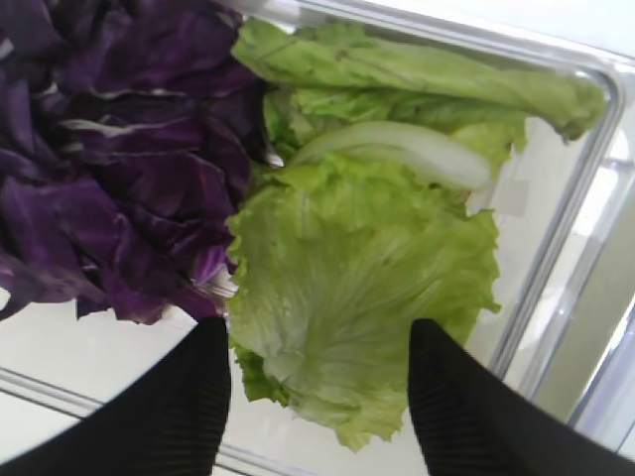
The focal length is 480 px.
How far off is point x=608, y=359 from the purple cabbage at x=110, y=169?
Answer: 6.9 in.
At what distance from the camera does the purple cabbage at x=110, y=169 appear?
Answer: 5.6 in.
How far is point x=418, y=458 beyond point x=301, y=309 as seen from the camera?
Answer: 1.8 in.
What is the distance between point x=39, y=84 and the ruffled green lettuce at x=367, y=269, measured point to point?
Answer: 4.1 in.
